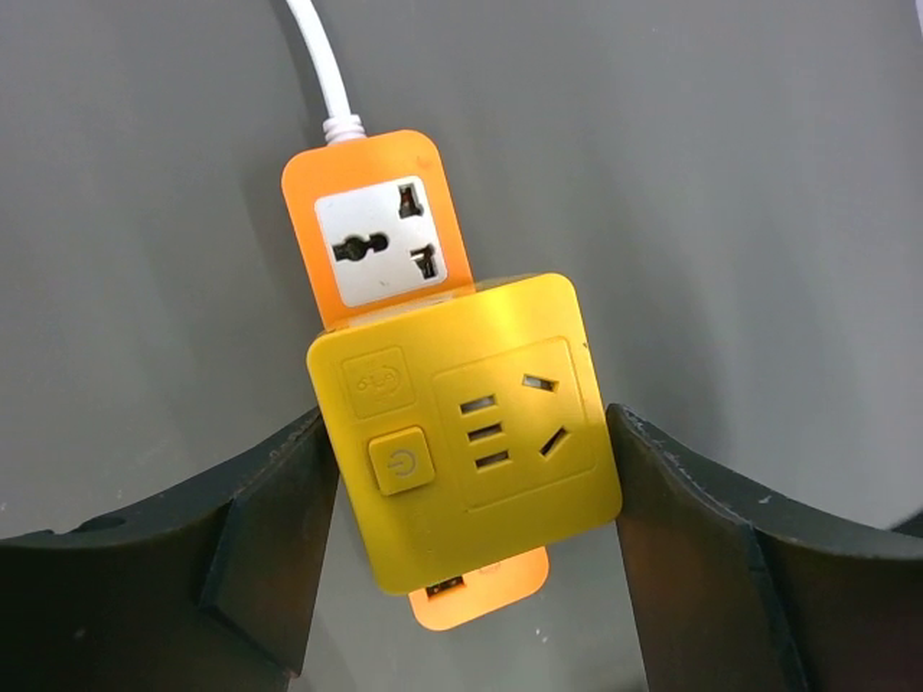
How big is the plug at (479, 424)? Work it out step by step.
Actual size ≈ 5.7 cm
Edges: (341, 469), (598, 386)
Size in pixels = √((598 − 341)² + (469 − 386)²) = 270 px
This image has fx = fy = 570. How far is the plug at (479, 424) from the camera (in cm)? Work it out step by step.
Distance from the camera = focal length × actual size / size in pixels = 570 × 5.7 / 270 = 12.0 cm
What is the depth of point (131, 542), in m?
0.063
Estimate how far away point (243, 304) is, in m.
0.185
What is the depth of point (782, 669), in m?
0.067
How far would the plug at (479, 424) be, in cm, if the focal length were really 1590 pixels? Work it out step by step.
Distance from the camera = focal length × actual size / size in pixels = 1590 × 5.7 / 270 = 33.6 cm
